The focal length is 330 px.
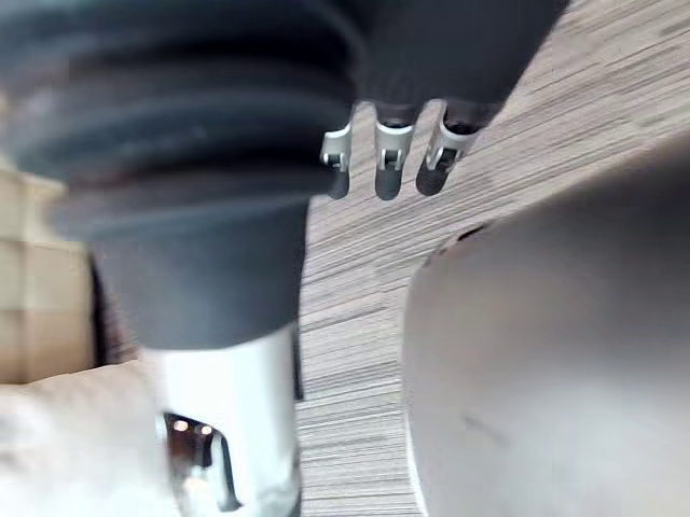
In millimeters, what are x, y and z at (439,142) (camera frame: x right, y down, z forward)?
(48, -60, 151)

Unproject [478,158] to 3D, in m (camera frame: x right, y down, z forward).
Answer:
(0.235, -0.185, 0.535)

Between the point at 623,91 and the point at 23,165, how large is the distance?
25.95 inches

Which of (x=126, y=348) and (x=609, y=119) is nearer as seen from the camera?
(x=609, y=119)

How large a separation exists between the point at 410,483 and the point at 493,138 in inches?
22.33

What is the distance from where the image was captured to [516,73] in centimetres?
8.2

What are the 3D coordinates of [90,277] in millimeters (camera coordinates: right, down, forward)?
(-732, 20, 966)

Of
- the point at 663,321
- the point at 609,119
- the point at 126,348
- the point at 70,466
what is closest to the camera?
the point at 663,321

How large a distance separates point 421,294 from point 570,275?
0.03 metres

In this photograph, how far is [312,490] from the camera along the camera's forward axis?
0.58 metres

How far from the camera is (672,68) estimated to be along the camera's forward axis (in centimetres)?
42.8

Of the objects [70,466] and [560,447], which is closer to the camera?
[560,447]

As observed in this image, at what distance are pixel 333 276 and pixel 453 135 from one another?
492 millimetres

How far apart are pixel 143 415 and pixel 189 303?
34.75 inches

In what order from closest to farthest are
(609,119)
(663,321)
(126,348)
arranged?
1. (663,321)
2. (609,119)
3. (126,348)

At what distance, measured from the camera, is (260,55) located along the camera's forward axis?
4.7 cm

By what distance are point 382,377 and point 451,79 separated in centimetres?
53.0

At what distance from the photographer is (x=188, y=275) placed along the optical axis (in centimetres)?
4.5

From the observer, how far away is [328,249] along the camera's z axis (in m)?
0.64

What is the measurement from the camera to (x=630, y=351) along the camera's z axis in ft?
0.13

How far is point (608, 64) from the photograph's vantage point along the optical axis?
0.47 m

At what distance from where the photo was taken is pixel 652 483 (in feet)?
0.13
